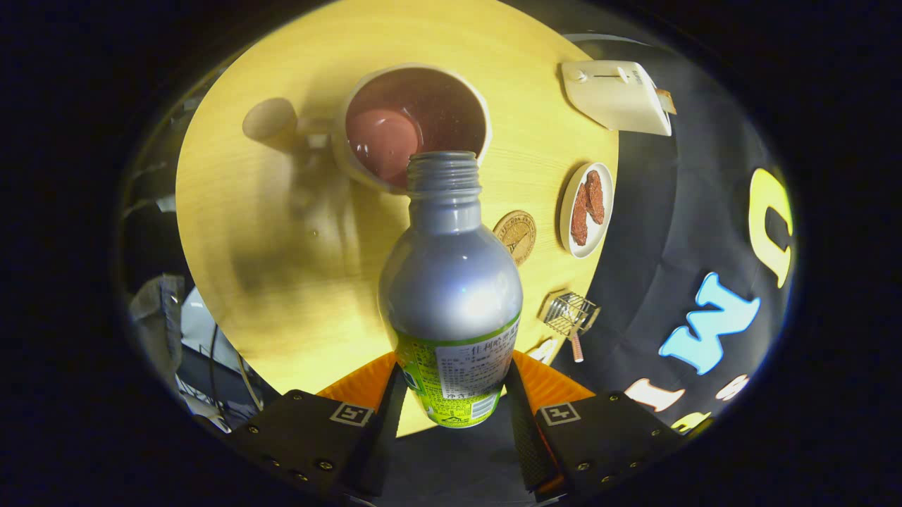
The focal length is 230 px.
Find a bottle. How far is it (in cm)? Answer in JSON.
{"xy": [449, 296], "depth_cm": 7.3}
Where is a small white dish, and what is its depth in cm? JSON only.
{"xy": [586, 209], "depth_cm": 38.4}
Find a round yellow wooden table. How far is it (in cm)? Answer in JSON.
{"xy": [282, 282], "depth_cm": 17.5}
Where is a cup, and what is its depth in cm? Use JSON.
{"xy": [412, 127], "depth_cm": 17.3}
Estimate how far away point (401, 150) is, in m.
0.180
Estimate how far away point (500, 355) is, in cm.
9.1
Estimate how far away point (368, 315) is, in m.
0.238
